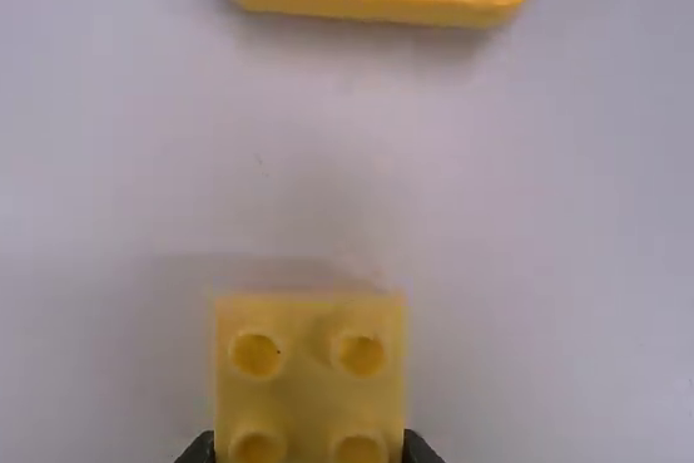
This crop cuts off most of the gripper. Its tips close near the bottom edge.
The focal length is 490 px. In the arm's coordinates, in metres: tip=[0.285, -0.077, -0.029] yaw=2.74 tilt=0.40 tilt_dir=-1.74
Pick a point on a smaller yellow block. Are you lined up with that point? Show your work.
Smaller yellow block: at (308, 408)
Spot straight below the gripper: (306, 458)
Error right in the image ≈ 0.001 m
Error up in the image ≈ 0.015 m
Image right, in the arm's axes = (cos(yaw), sin(yaw)) = (cos(2.74), sin(2.74)) = (-0.920, 0.391)
Image up, in the arm's axes = (-sin(yaw), cos(yaw)) = (-0.391, -0.920)
Move = error right * image right + error up * image up = 0.001 * (-0.920, 0.391) + 0.015 * (-0.391, -0.920) = (-0.007, -0.013) m
Target = tip + move = (0.285, -0.077) + (-0.007, -0.013) = (0.278, -0.090) m
Length of the move = sqrt((-0.007)^2 + (-0.013)^2) = 0.015 m
Lined up (within 0.02 m)? 0.015 < 0.02, so yes
